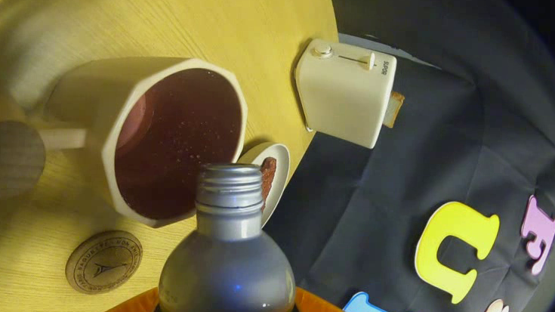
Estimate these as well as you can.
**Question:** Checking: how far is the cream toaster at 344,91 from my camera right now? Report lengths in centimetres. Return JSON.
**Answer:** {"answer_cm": 37.9}

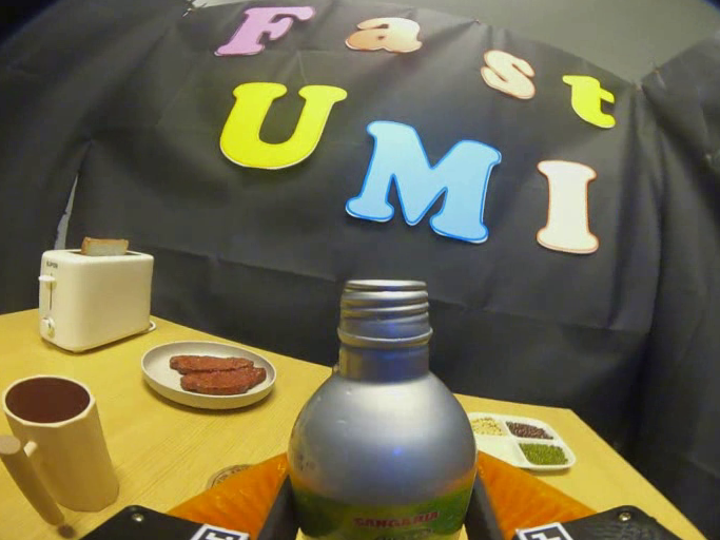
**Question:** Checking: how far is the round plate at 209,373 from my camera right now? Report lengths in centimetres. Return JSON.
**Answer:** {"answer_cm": 40.9}

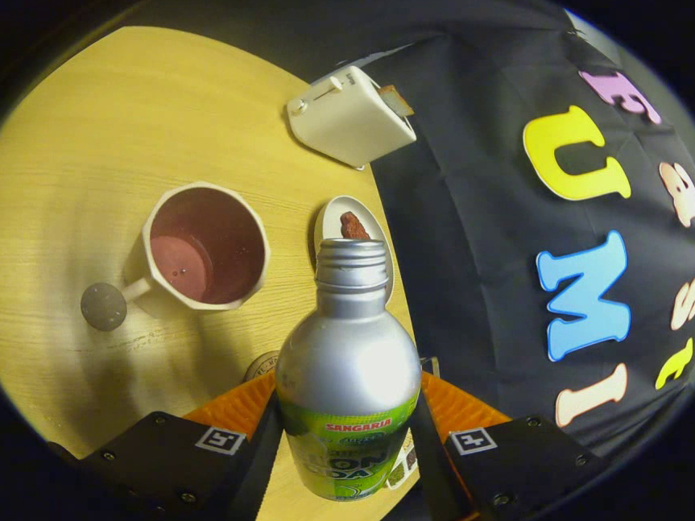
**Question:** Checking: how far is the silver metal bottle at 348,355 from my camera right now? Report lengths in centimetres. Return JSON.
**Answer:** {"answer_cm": 8.9}

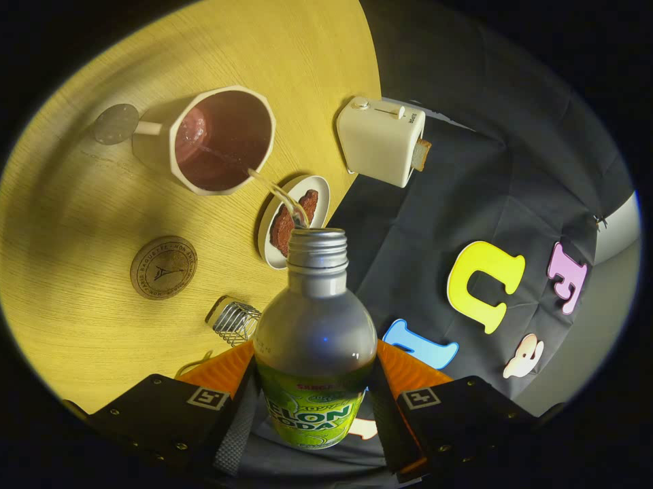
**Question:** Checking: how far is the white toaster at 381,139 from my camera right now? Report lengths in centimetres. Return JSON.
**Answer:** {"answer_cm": 36.7}

